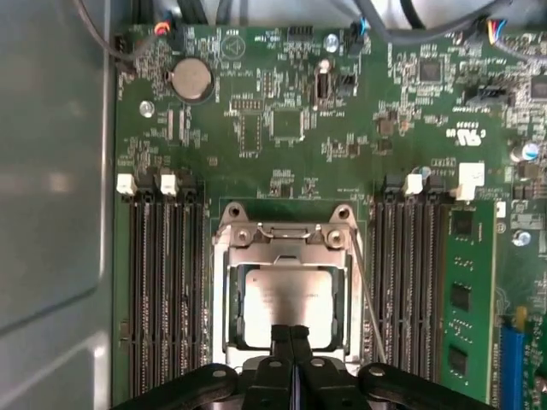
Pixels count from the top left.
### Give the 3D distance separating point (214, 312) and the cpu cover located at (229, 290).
approximately 0.014 m

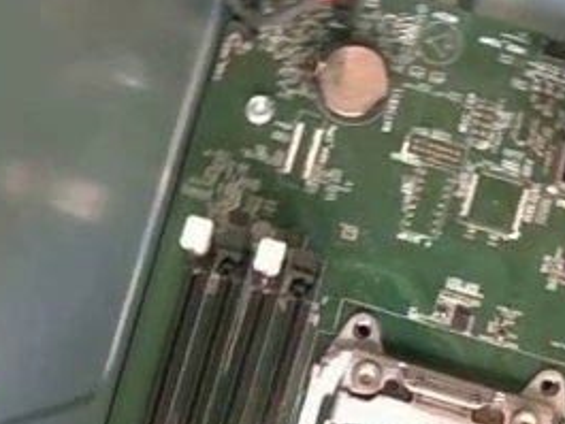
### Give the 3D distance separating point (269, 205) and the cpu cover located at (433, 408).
approximately 0.074 m

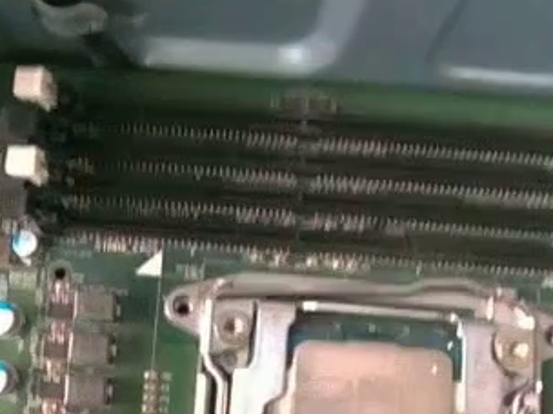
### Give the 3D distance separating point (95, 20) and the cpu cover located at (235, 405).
approximately 0.099 m

